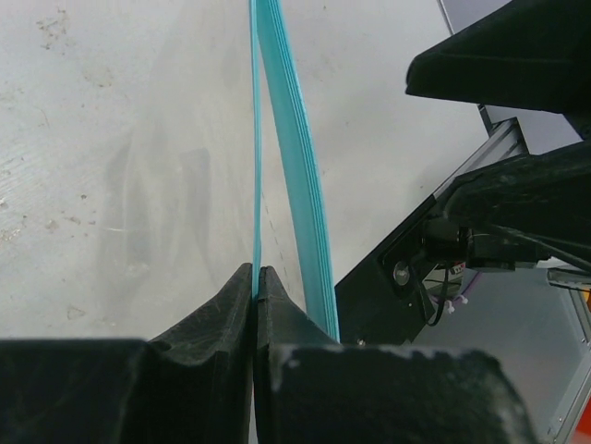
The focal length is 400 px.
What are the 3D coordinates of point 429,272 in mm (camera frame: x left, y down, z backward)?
(-183, 69, -557)

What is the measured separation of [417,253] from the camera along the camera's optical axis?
0.544 meters

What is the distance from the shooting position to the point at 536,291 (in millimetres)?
738

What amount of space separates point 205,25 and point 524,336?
0.698m

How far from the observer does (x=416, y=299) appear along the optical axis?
1.768ft

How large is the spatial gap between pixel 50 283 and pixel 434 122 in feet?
1.715

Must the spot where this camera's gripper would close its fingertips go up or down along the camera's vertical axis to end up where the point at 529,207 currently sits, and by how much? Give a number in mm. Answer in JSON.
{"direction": "up", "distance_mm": 23}

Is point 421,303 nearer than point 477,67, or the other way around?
point 477,67

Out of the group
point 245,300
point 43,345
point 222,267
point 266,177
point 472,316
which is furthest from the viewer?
point 472,316

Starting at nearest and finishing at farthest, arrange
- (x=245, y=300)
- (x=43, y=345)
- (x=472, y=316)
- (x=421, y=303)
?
1. (x=43, y=345)
2. (x=245, y=300)
3. (x=421, y=303)
4. (x=472, y=316)

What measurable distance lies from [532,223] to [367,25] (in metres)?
0.475

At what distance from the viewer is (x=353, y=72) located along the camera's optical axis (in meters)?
0.500

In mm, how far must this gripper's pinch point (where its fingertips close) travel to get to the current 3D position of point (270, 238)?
273

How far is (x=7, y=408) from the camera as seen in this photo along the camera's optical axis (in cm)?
2.9

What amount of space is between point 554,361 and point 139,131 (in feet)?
2.703

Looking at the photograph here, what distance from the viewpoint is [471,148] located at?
0.638m

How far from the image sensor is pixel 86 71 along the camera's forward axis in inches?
12.83

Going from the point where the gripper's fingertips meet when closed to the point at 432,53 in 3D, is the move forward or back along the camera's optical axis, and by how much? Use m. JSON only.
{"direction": "forward", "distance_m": 0.020}

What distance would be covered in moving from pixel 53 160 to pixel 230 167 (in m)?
0.158

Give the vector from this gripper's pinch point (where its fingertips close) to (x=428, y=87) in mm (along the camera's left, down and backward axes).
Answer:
(-71, -77, -30)

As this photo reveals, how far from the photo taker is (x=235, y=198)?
400 millimetres

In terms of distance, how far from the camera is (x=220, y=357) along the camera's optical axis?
6.4 centimetres

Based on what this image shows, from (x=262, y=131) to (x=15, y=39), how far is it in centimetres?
22.7

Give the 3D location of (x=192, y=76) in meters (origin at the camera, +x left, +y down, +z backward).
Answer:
(0.099, -0.140, -0.380)

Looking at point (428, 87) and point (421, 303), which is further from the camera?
point (421, 303)

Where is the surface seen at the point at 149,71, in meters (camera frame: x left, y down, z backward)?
(0.133, -0.136, -0.356)

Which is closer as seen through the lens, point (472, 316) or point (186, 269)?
point (186, 269)
